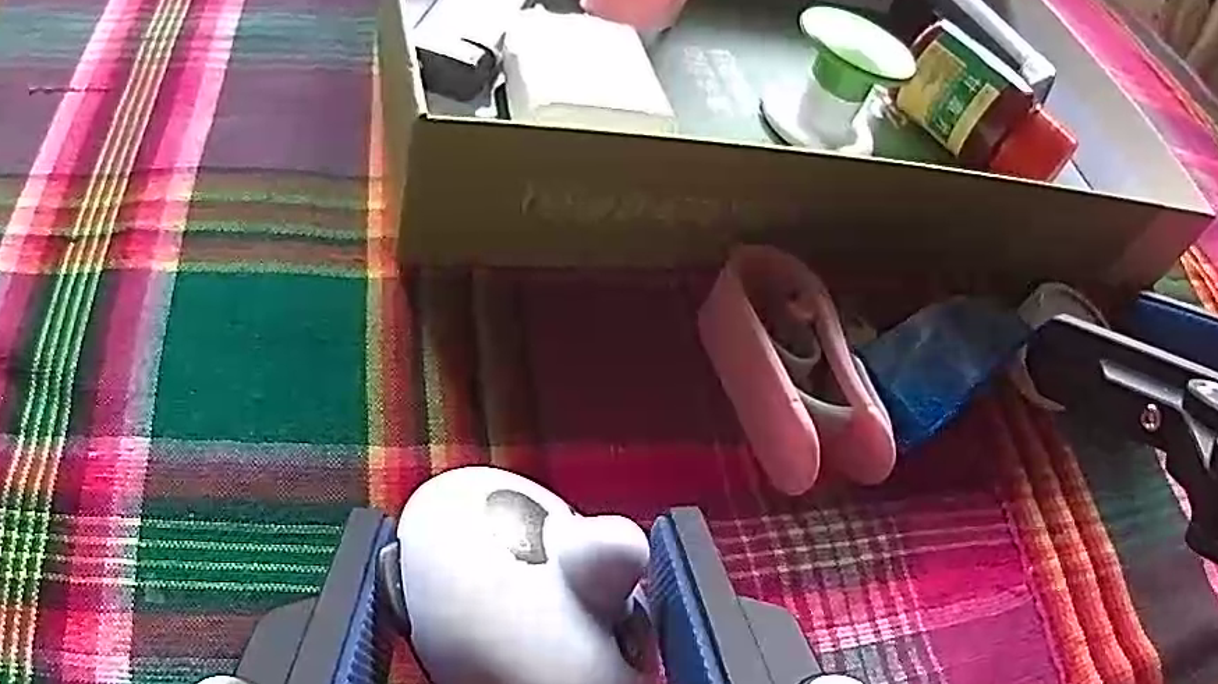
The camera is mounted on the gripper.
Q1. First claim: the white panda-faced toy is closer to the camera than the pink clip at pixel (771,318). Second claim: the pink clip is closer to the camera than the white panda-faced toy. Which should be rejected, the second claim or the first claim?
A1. the second claim

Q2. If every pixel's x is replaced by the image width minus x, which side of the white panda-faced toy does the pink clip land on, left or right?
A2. left

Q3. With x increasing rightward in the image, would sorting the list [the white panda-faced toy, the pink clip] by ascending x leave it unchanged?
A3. yes

